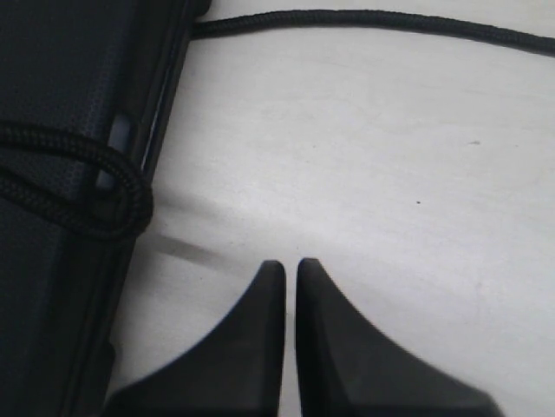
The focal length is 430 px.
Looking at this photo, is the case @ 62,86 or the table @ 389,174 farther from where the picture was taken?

table

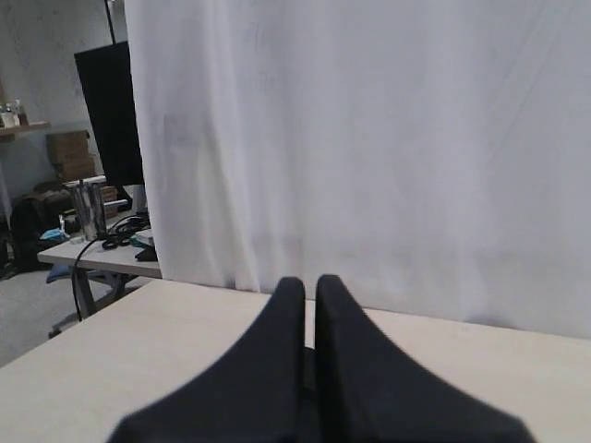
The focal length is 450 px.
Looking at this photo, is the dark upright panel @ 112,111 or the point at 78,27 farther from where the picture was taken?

point at 78,27

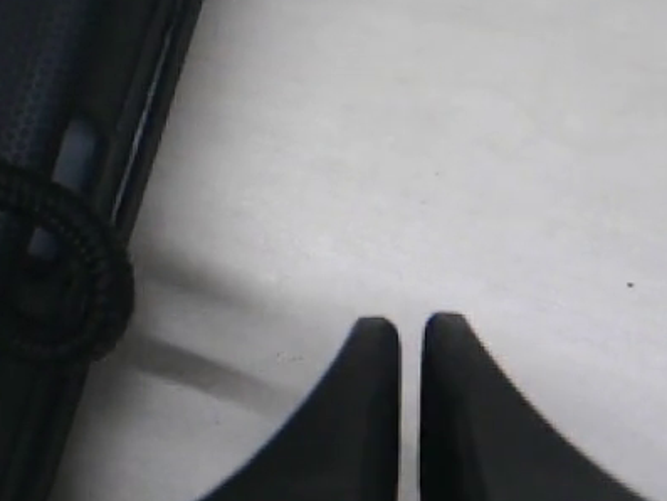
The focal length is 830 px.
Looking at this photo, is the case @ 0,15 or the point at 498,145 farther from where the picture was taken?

point at 498,145

